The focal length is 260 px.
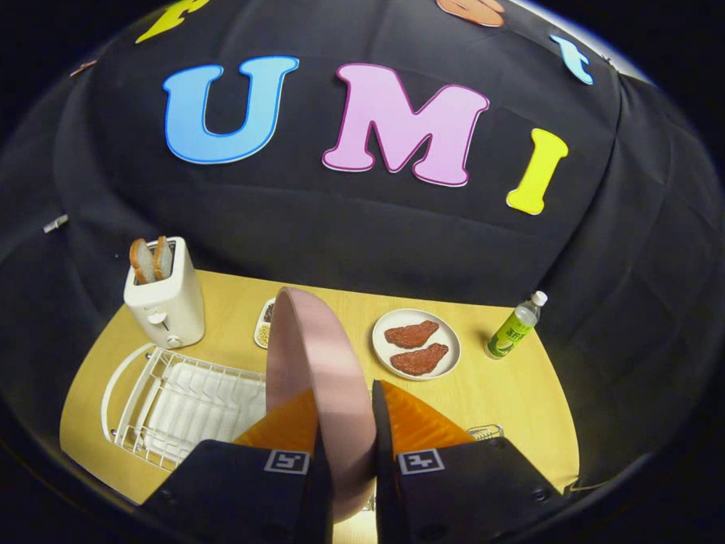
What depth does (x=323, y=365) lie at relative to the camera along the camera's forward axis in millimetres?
102

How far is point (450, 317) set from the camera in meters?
0.637

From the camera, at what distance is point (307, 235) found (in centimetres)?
63.3

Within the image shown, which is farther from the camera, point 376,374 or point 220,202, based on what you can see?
point 220,202

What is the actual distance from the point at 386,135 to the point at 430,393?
24.07 inches

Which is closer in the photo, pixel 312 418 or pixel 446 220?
pixel 312 418

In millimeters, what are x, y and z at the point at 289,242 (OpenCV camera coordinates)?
(-183, -85, 641)

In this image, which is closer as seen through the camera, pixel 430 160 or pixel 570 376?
pixel 430 160

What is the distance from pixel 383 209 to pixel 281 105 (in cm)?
36.5

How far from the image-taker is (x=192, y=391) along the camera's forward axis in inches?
13.71

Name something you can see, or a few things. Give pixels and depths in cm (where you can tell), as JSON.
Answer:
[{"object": "green bottle", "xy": [514, 326], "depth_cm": 47.6}, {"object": "small dish", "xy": [265, 324]}, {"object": "pink plate", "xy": [317, 364], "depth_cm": 10.2}, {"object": "wooden table", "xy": [520, 396], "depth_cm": 44.0}, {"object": "white toaster", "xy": [165, 300], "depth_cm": 34.2}, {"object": "white wire dish rack", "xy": [178, 409]}]

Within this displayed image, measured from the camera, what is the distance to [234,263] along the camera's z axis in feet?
2.166

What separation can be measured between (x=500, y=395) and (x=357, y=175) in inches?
24.85

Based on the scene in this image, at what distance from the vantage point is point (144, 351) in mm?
376

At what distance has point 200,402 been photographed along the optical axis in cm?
33.5

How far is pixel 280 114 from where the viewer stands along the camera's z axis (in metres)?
0.440

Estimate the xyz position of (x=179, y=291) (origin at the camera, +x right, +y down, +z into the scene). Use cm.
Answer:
(-30.5, 3.6, 36.5)

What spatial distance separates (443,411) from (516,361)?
253 mm
